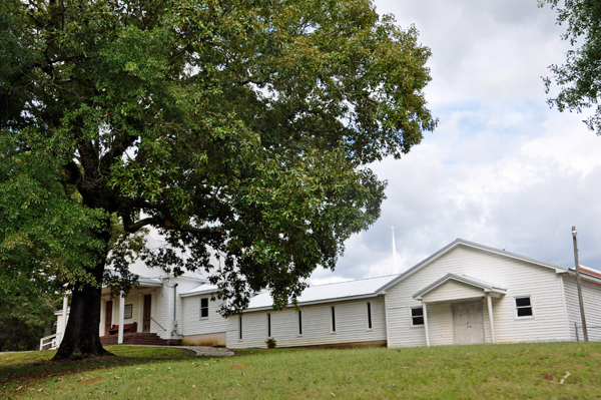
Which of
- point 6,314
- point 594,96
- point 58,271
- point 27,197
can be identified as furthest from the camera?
point 6,314

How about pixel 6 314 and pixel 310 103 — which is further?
pixel 6 314

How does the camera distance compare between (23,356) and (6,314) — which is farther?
(6,314)

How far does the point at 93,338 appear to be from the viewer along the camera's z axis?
64.6 feet

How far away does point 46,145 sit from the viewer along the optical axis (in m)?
13.7

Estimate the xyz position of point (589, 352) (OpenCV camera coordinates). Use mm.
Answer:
(6452, 3399, 11625)

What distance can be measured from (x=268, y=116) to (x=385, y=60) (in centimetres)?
468

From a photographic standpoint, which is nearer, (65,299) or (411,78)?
(411,78)

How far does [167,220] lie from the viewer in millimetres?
18766

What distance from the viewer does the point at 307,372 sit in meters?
12.6

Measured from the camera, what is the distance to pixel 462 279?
77.3 feet

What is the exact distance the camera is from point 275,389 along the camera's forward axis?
1131 centimetres

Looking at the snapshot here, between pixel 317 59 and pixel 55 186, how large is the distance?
28.1 feet

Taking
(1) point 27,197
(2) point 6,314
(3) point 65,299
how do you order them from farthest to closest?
(2) point 6,314 → (3) point 65,299 → (1) point 27,197

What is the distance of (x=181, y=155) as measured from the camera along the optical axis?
52.9 feet

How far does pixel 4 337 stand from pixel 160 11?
40.0m

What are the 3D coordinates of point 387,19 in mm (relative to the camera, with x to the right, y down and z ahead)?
(3149, -6552, 18922)

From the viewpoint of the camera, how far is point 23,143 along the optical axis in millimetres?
14305

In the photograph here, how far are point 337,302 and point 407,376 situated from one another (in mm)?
18091

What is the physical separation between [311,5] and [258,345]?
2097cm

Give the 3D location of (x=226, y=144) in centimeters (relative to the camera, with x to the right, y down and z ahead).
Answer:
(-217, -163, 1538)

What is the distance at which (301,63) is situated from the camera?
16.7m

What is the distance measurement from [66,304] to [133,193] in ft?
75.5
